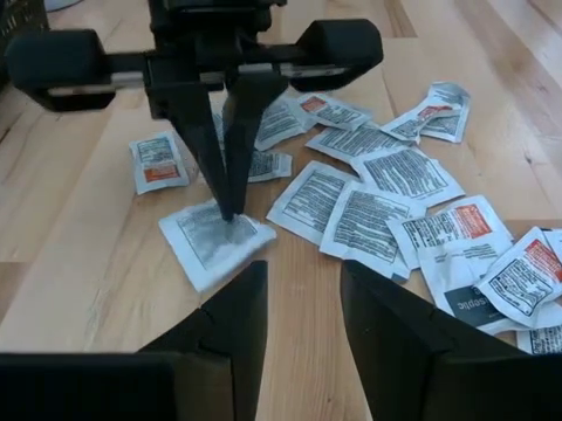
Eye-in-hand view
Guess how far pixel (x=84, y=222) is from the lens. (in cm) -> 22.6 centimetres
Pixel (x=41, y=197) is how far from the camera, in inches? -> 9.5 inches
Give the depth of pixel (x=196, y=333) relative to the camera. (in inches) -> 2.5 inches
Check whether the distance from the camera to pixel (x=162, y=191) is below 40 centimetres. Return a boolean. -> true
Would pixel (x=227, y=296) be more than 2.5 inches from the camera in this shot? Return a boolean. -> true
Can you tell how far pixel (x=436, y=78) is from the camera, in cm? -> 31.3 centimetres
